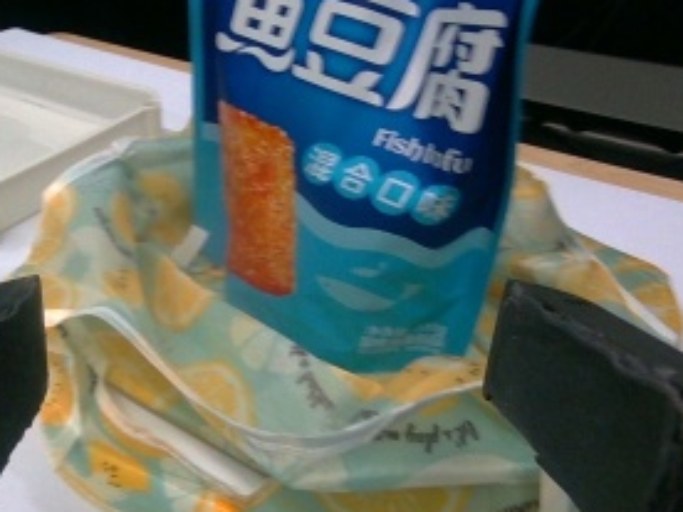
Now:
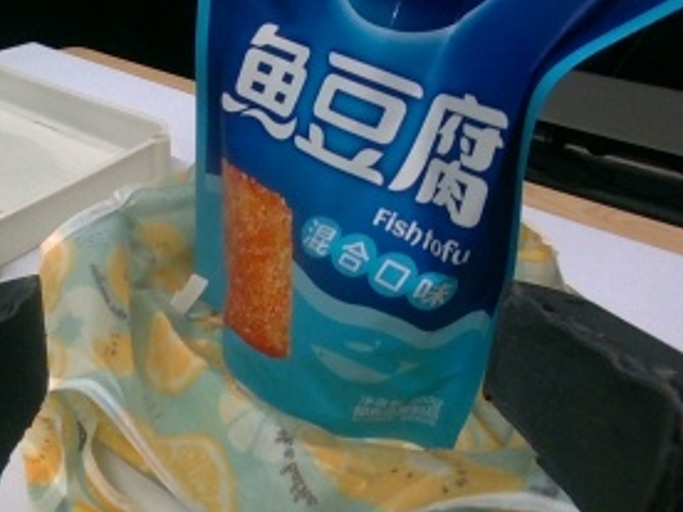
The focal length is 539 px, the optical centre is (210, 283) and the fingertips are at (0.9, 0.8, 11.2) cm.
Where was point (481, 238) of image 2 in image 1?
[482, 144]
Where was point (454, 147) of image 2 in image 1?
[451, 57]
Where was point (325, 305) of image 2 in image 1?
[329, 232]
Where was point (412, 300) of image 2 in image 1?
[415, 215]
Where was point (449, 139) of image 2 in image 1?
[446, 50]
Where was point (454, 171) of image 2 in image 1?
[452, 80]
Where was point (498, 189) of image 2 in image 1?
[498, 90]
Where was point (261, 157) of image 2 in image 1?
[259, 92]
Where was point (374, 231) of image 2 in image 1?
[375, 151]
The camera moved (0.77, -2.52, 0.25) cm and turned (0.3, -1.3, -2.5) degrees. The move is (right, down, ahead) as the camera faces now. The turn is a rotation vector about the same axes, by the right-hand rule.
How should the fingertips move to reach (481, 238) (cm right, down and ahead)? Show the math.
In image 1: (482, 144)
Lens distortion: small
Corrected for the turn = (482, 144) rotated by (-0.3, 1.3, 2.5) degrees = (503, 158)
Shift in y = 158 - 238 = -80 px
Pixels from centre = 158 - 283 = -125 px
Depth = (focal length × move down - pixels from centre × move ahead) / shift = (539 × (-2.52) - (-125) × 0.25) / (-80) = (-1358.28 - (-31.25)) / (-80) = -1327.03 / (-80) = 16.6 cm
Right of the camera = (x - centre x) × depth / focal length = (481 - 210) × 16.6 / 539 = 8.3 cm
Down from the camera = (y - centre y) × depth / focal length = (238 - 283) × 16.6 / 539 = -1.4 cm
From the fingertips = (right, down, depth) - fingertips = (8.3, -1.4, 16.6) - (0.9, 0.8, 11.2) = (7.4, -2.2, 5.4) cm
Between the fingers? no
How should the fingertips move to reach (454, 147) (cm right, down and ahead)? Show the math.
In image 1: (451, 57)
Lens distortion: small
Corrected for the turn = (451, 57) rotated by (-0.3, 1.3, 2.5) degrees = (475, 69)
Shift in y = 69 - 147 = -78 px
Pixels from centre = 69 - 283 = -214 px
Depth = (focal length × move down - pixels from centre × move ahead) / shift = (539 × (-2.52) - (-214) × 0.25) / (-78) = (-1358.28 - (-53.5)) / (-78) = -1304.78 / (-78) = 16.7 cm
Right of the camera = (x - centre x) × depth / focal length = (454 - 210) × 16.7 / 539 = 7.6 cm
Down from the camera = (y - centre y) × depth / focal length = (147 - 283) × 16.7 / 539 = -4.2 cm
From the fingertips = (right, down, depth) - fingertips = (7.6, -4.2, 16.7) - (0.9, 0.8, 11.2) = (6.7, -5.0, 5.5) cm
Between the fingers? no
